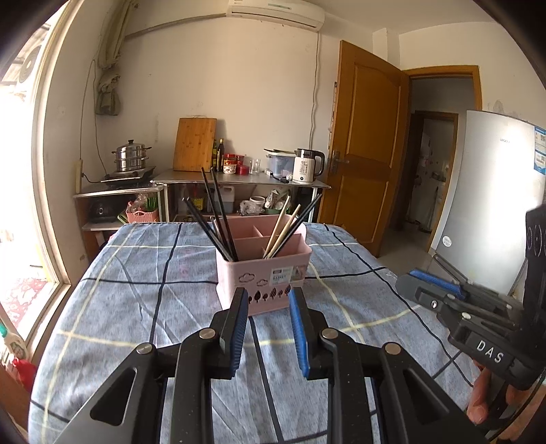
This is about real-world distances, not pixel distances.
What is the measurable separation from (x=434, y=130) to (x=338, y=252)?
136.65 inches

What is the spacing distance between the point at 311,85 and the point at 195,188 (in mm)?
1329

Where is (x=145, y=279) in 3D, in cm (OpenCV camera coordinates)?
(-25.7, 8.4, 37.3)

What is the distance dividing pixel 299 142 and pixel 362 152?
547 mm

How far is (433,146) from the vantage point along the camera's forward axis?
2533 millimetres

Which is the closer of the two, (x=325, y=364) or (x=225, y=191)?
(x=325, y=364)

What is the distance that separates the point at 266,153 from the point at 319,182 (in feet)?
1.769

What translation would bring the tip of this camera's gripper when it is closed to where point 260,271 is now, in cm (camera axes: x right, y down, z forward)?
(-1.4, 1.2, 17.9)

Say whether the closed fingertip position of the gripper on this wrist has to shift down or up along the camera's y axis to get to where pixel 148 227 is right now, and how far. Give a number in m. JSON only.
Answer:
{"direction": "up", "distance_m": 0.071}

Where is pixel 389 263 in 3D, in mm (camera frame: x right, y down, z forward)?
(1286, 259, 2001)

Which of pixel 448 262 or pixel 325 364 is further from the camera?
pixel 448 262

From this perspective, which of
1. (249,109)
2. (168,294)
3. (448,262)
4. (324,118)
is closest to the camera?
(168,294)

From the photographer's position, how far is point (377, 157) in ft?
4.945

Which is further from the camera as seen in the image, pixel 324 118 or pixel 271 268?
pixel 324 118

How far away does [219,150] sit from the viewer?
1.508m

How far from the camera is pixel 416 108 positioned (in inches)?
84.16

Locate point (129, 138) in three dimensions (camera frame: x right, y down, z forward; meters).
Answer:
(-1.154, -0.826, 1.291)

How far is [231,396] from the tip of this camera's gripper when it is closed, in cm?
18.1

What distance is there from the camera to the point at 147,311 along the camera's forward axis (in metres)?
0.301

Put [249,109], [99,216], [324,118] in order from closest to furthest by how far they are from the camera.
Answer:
[99,216] → [249,109] → [324,118]

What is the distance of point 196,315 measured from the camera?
317mm

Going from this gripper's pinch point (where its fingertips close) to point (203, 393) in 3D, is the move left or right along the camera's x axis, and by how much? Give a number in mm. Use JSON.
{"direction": "left", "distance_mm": 20}

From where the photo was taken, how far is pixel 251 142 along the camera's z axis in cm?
158.6

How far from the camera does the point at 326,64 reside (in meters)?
1.360

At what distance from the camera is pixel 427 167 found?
2741mm

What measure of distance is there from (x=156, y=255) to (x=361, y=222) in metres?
1.718

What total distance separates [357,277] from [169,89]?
1.805m
